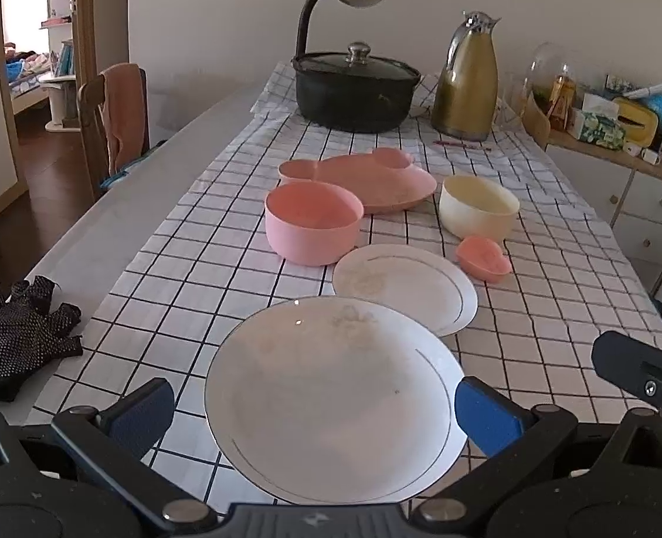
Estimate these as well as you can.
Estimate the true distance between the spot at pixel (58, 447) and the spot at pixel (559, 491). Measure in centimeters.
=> Roughly 9.7 cm.
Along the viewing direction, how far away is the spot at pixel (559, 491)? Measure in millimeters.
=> 59 mm from the camera.
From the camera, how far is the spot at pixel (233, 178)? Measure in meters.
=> Maybe 0.648 m.
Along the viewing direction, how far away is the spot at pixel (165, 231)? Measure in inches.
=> I'd estimate 20.4 in.
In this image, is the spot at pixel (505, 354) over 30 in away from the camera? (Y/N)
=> N.
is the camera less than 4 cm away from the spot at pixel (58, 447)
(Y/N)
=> N.
